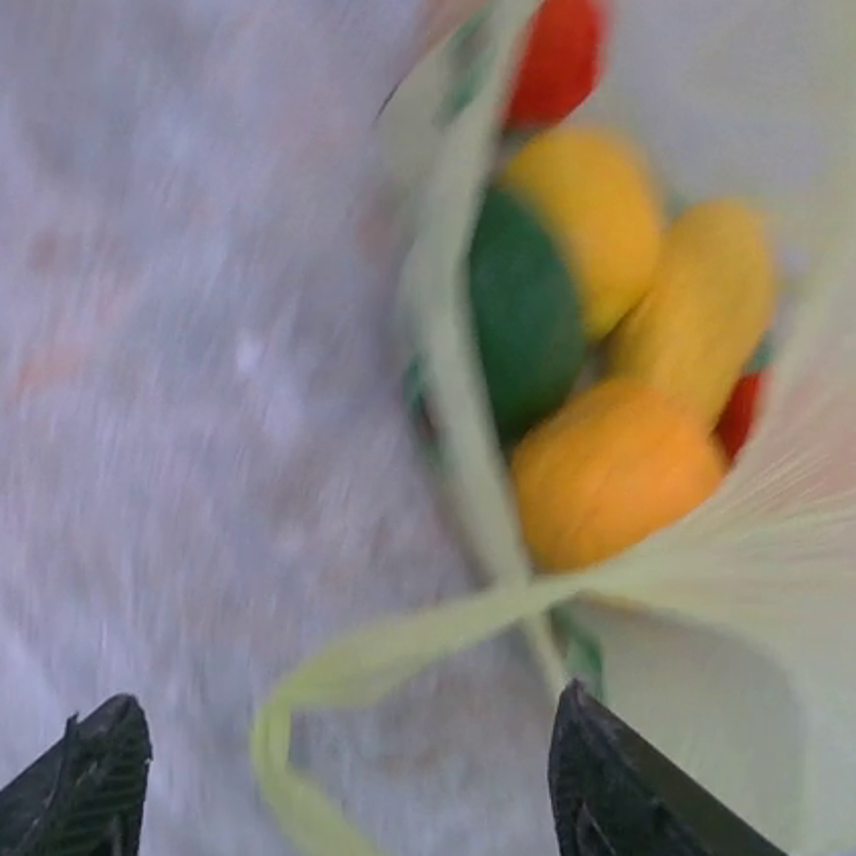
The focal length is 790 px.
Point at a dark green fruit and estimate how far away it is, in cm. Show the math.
Position in the image: (523, 299)
Edges: (503, 190), (546, 417)
Size in pixels = √((546 - 503)² + (417 - 190)²) = 231 px
Actual size ≈ 7.8 cm
Depth = focal length × actual size / size in pixels = 790 × 7.8 / 231 = 26.7 cm
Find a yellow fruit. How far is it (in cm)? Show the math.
Position in the image: (588, 182)
Edges: (551, 132), (641, 294)
Size in pixels = √((641 - 551)² + (294 - 132)²) = 185 px
Actual size ≈ 7.0 cm
Depth = focal length × actual size / size in pixels = 790 × 7.0 / 185 = 29.9 cm
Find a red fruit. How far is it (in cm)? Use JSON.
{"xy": [560, 67], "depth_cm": 31.6}
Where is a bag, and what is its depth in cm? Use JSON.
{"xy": [784, 91], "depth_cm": 48.9}
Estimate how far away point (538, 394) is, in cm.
25.7
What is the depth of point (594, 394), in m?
0.26
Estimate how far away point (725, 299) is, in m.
0.29
